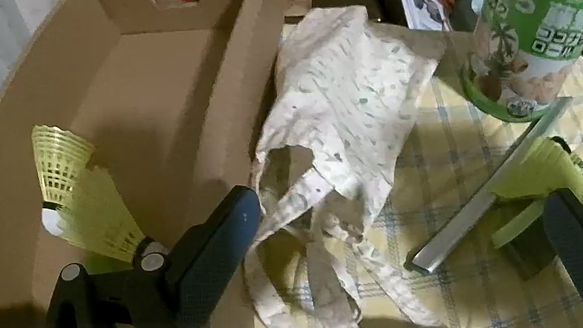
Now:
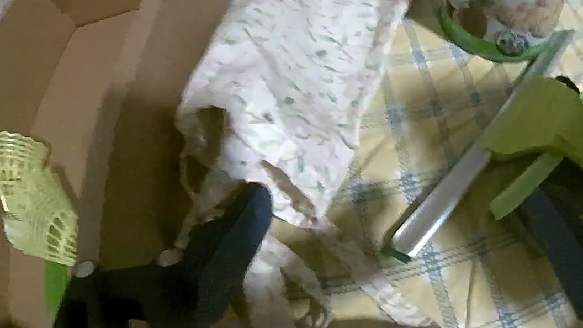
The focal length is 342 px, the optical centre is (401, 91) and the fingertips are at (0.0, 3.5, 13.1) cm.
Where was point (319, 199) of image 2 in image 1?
[367, 221]
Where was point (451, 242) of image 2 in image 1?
[459, 263]
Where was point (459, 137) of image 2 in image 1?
[471, 181]
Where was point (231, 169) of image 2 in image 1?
[307, 194]
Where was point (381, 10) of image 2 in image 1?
[413, 68]
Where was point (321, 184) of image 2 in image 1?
[369, 210]
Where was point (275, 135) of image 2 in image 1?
[342, 170]
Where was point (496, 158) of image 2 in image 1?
[499, 200]
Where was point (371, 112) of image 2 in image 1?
[402, 156]
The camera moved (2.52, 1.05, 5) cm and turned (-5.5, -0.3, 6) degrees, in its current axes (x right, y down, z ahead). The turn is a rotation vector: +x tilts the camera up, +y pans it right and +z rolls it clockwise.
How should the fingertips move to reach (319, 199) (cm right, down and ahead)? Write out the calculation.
Same point in image 1: (367, 221)
Lens distortion: small
With the camera's turn undone = (367, 221) rotated by (5.5, 0.3, -6) degrees = (381, 187)
Parallax in x = 381 − 319 = 62 px
Pixels from centre = 381 − 401 = -20 px
Depth = (focal length × move right − pixels from centre × move ahead) ÷ parallax = (342 × 2.52 − (-20) × 5) ÷ 62 = (861.84 − (-100)) ÷ 62 = 961.84 ÷ 62 = 15.5 cm
Right of the camera ≈ -3.9 cm
Down from the camera ≈ 5.1 cm
Offset = (right, down, depth) − fingertips = (-3.9, 5.1, 15.5) − (0.0, 3.5, 13.1) = (-3.9, 1.6, 2.4) cm
Between the fingers? no
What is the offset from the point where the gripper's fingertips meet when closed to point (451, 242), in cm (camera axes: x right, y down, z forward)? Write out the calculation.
Same point in image 1: (459, 263)
Lens distortion: too large to triangulate
Depth by eye ≈ 17.2 cm
Right of the camera ≈ 2.7 cm
Down from the camera ≈ 8.2 cm
Offset = (right, down, depth) − fingertips = (2.7, 8.2, 17.2) − (0.0, 3.5, 13.1) = (2.7, 4.7, 4.1) cm
Between the fingers? no
